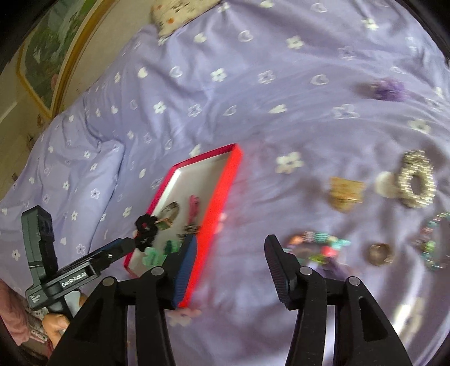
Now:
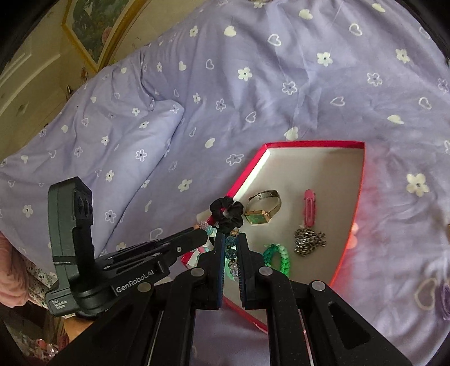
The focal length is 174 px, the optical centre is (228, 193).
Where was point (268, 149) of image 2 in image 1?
[177, 169]
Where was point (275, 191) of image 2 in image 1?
[175, 202]
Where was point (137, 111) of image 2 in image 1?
[88, 154]
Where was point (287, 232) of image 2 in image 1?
[181, 230]
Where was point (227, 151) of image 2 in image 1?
[153, 178]
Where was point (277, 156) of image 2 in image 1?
[183, 173]
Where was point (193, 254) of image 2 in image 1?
[131, 260]
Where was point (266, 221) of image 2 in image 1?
[169, 226]
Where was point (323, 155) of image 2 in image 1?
[212, 163]
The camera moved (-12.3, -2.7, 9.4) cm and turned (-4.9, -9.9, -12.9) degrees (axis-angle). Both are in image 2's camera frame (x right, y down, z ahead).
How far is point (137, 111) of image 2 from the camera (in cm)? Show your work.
Match in image 1: (88, 154)
Lens distortion: too large to triangulate
Depth by eye ~ 72.6 cm
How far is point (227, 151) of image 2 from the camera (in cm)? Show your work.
Match in image 1: (153, 178)
Lens distortion: too large to triangulate
Depth by eye ~ 42.9 cm
